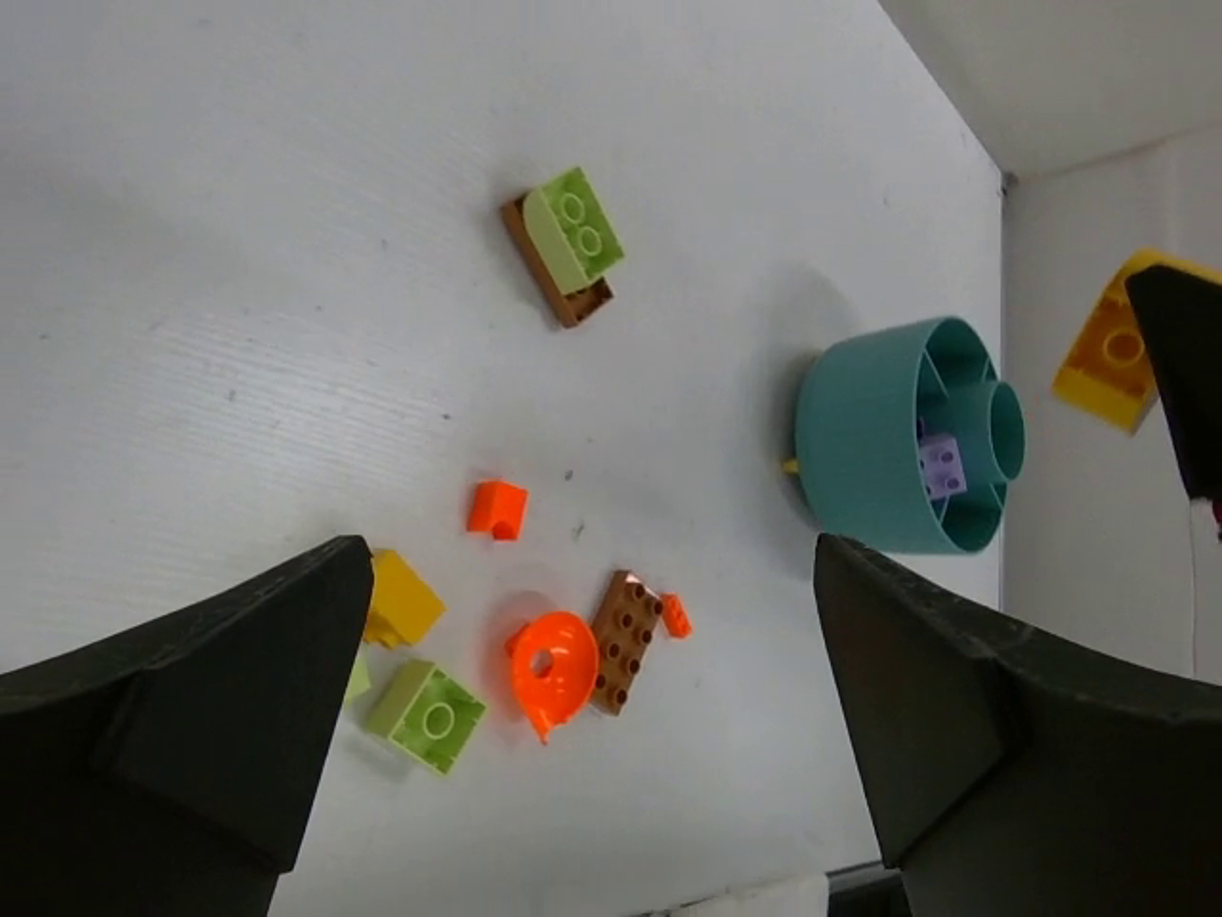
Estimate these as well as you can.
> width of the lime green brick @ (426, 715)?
3.6cm
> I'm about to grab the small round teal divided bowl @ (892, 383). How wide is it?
14.7cm
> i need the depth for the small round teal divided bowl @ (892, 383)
42.4cm
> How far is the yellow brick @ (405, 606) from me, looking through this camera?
26.4cm
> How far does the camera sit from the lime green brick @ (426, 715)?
27.6cm
